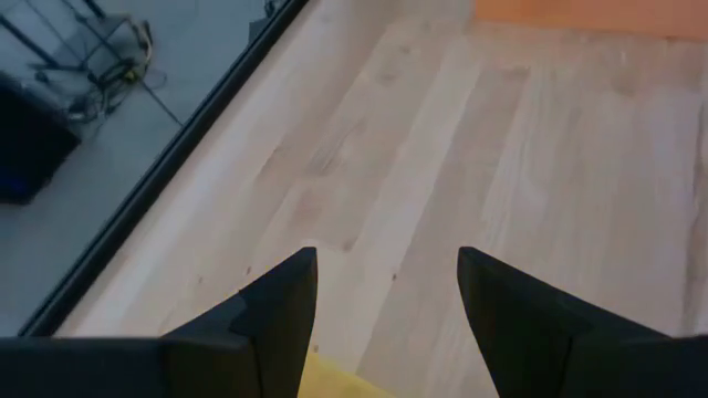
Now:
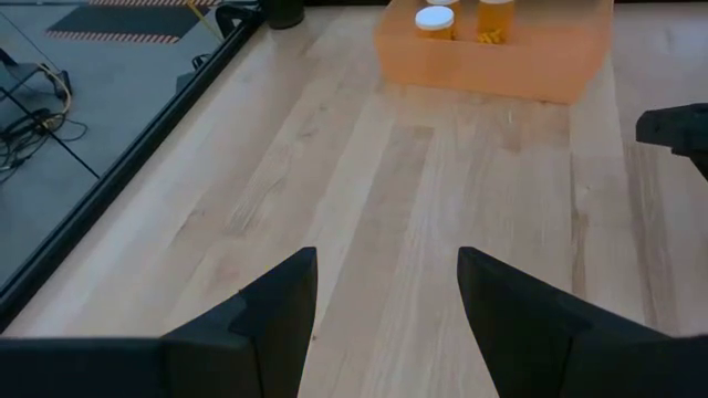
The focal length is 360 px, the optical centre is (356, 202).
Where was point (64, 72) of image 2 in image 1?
[146, 22]
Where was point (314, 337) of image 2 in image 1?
[394, 276]
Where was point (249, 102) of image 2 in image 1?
[329, 42]
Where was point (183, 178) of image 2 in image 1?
[265, 118]
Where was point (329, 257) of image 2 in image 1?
[409, 199]
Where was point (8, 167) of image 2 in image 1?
[103, 113]
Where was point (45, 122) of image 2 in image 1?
[131, 71]
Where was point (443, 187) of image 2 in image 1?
[537, 134]
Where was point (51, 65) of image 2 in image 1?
[134, 15]
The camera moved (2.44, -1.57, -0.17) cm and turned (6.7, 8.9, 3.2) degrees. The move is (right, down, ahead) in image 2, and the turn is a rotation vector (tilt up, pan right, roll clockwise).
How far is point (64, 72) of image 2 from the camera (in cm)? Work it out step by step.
Same point in image 1: (146, 22)
Lens distortion: small
With the camera's turn undone = (146, 22) rotated by (-6.7, -8.9, -3.2) degrees = (67, 69)
Parallax in x = 67 - 64 = 3 px, too small to triangulate
Depth by eye: about 242.3 cm
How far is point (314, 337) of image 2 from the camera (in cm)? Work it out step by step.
Same point in image 1: (394, 276)
Lens distortion: small
With the camera's turn undone = (394, 276) rotated by (-6.7, -8.9, -3.2) degrees = (344, 320)
Parallax in x = 344 - 314 = 30 px
Pixels from centre = 344 - 356 = -12 px
Depth = (focal length * move right - pixels from centre * move ahead) / parallax = (360 * 2.44 - (-12) * (-0.17)) / 30 = (878.4 - 2.04) / 30 = 876.36 / 30 = 29.2 cm
